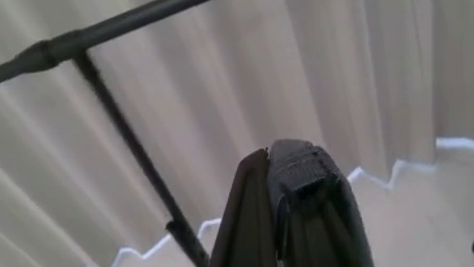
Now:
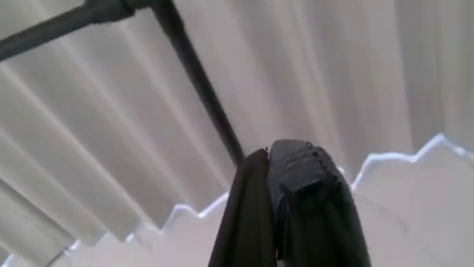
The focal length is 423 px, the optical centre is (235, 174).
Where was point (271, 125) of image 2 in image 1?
[206, 167]
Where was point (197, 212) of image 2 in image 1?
[141, 255]
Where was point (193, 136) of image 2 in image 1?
[133, 179]
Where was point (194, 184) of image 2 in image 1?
[138, 227]
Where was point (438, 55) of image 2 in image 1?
[344, 97]
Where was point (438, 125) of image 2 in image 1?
[355, 160]
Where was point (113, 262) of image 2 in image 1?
out of view
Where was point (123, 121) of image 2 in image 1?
[65, 168]
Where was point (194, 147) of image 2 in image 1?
[135, 190]
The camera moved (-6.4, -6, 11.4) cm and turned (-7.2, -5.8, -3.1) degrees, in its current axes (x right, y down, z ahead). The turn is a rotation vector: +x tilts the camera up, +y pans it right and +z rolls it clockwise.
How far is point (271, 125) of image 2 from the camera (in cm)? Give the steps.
In image 1: (206, 167)
Lens distortion: small
Without the rotation = (206, 167) rotated by (7.2, 5.8, 3.1) degrees = (251, 113)
Disparity in x = 251 - 271 = -20 px
Pixels from centre = 251 - 235 = 16 px
Depth = (focal length * move right - pixels from centre * move ahead) / disparity = (423 * (-6.4) - 16 * 11.4) / (-20) = (-2707.2 - 182.4) / (-20) = -2889.6 / (-20) = 144.5 cm
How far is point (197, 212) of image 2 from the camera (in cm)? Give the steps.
In image 1: (141, 255)
Lens distortion: small
Without the rotation = (141, 255) rotated by (7.2, 5.8, 3.1) degrees = (184, 196)
Disparity in y = 196 - 212 = -16 px
Pixels from centre = 196 - 174 = 22 px
Depth = (focal length * move down - pixels from centre * move ahead) / disparity = (423 * (-6) - 22 * 11.4) / (-16) = (-2538 - 250.8) / (-16) = -2788.8 / (-16) = 174.3 cm
